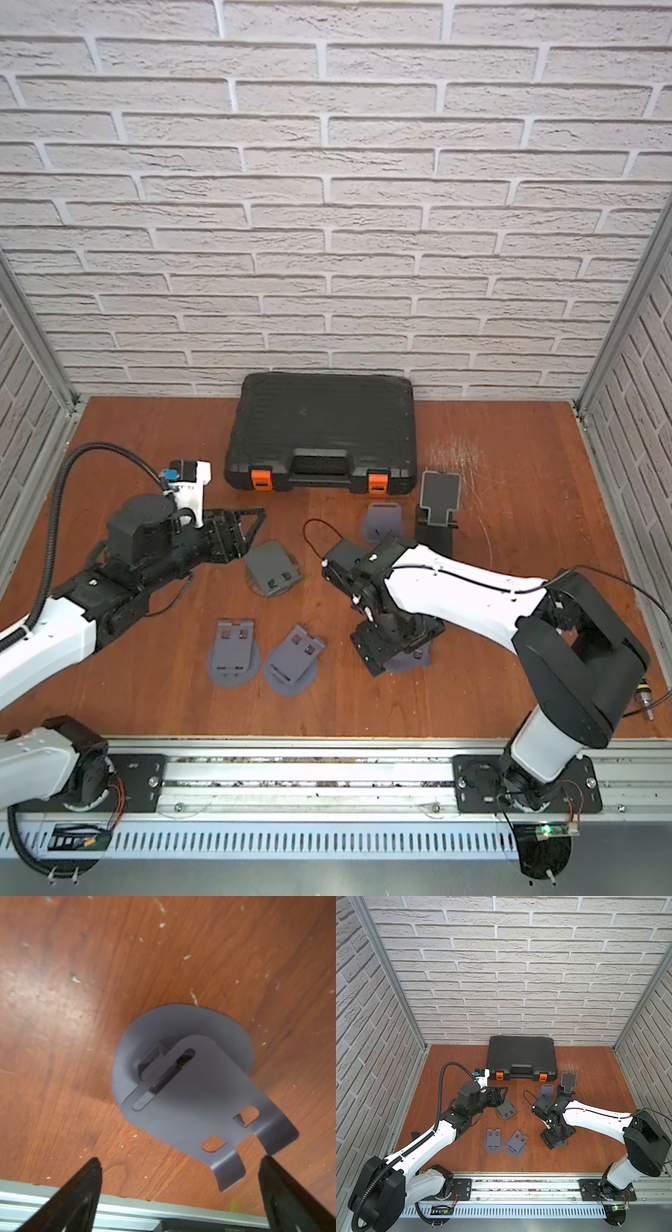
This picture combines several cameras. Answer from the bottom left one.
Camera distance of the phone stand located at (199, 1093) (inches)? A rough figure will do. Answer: 4 inches.
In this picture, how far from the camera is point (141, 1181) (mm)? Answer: Somewhere near 169 millimeters.
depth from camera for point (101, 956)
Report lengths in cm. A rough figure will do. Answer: 8 centimeters, roughly.
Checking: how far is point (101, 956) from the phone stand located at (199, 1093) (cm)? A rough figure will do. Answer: About 7 centimeters, straight-line.
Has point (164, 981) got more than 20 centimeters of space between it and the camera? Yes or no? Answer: No.
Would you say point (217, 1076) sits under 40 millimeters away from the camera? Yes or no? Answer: No.
